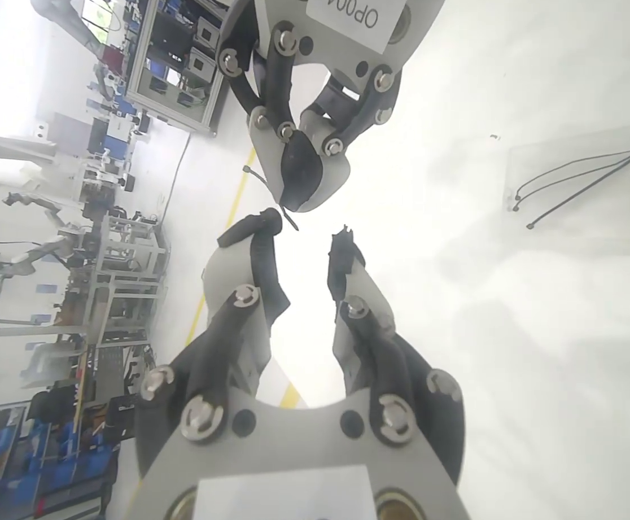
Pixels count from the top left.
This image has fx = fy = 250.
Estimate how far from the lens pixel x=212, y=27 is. 2458 mm
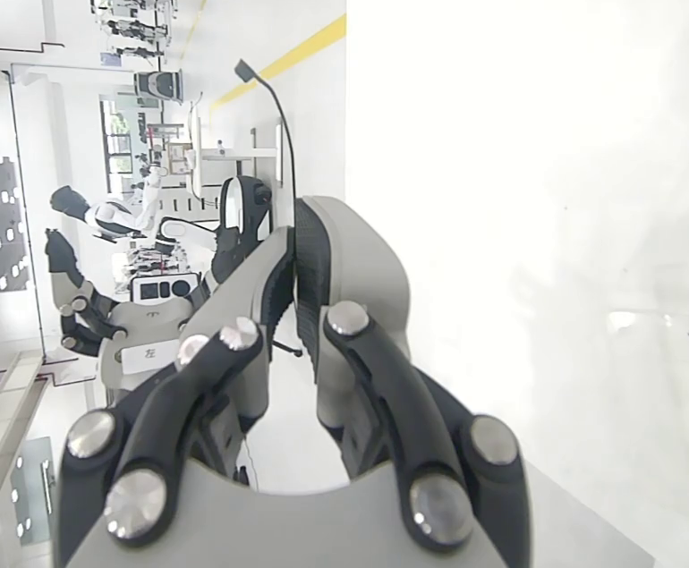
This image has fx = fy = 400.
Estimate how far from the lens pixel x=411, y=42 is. 376 mm
